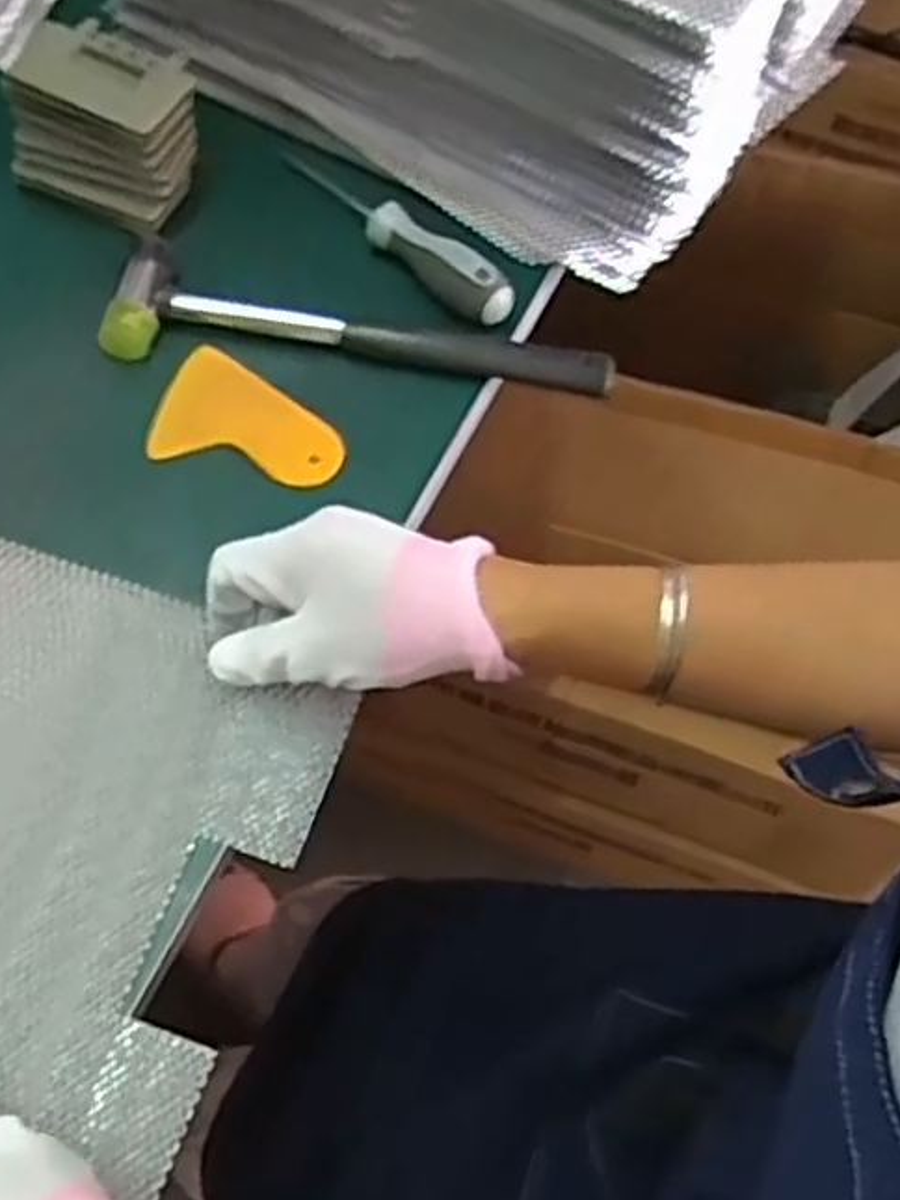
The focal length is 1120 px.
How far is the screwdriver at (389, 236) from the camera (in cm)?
57.0
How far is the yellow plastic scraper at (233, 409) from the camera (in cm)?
54.0
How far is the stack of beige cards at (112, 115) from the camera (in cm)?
56.9
